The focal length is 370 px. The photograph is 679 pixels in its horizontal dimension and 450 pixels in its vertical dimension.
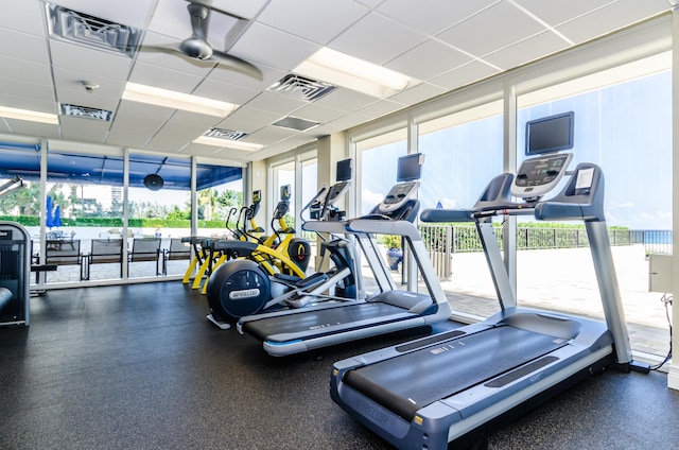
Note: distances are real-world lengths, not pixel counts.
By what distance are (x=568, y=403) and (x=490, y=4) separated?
2741 mm

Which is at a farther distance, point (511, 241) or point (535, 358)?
point (511, 241)

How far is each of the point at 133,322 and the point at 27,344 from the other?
0.98 meters

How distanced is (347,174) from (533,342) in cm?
267

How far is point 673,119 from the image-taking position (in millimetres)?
2621

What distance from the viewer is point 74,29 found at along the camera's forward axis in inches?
116

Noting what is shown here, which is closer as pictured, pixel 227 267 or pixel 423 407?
pixel 423 407

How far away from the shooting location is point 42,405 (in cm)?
229

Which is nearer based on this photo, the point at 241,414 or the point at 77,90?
the point at 241,414

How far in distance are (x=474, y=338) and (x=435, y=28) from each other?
2.45m

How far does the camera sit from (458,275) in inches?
253

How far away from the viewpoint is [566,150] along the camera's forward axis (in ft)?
9.47

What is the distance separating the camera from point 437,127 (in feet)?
17.6

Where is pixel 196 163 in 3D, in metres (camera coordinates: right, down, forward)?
(-3.12, -1.33, 8.03)

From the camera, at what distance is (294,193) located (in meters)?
7.62

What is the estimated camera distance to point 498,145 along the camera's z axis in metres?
4.20

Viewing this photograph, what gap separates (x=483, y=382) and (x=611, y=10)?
281 centimetres

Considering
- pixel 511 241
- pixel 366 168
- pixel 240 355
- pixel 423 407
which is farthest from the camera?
pixel 366 168

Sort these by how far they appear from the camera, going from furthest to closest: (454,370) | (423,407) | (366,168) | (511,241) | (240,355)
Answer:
(366,168) → (511,241) → (240,355) → (454,370) → (423,407)

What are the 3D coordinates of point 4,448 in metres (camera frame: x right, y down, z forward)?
(-1.69, 1.13, 1.85)

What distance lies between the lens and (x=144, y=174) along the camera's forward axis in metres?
7.54

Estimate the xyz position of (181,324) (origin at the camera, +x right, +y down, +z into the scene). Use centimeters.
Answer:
(-180, 113, 420)

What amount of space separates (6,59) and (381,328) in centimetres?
428
